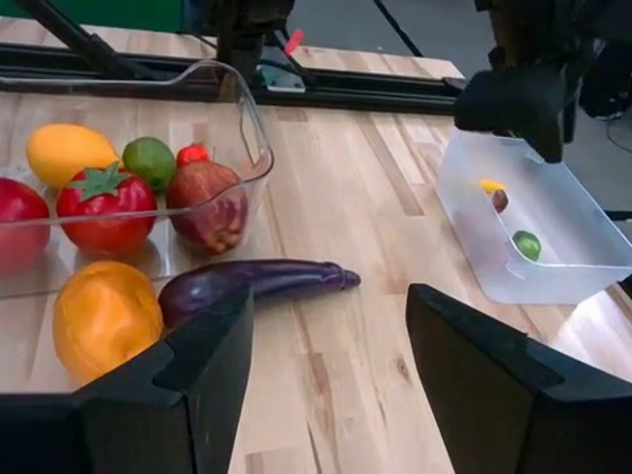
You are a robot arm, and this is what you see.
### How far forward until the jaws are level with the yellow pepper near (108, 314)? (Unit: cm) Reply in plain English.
12.3 cm in the pointing direction.

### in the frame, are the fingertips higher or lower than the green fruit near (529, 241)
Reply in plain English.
The fingertips are lower in the frame.

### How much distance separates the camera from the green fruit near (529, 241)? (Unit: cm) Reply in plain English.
Roughly 42.1 cm from the viewpoint.

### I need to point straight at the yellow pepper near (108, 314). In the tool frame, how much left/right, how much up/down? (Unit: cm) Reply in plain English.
Move 12.4 cm to the left and 7.8 cm down.

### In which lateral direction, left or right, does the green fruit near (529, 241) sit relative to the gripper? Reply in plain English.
Right, that's it.

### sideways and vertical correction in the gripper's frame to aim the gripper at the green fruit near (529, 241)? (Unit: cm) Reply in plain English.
The sideways and vertical offset from the gripper's axis to the green fruit near (529, 241) is 21.6 cm to the right and 10.0 cm down.

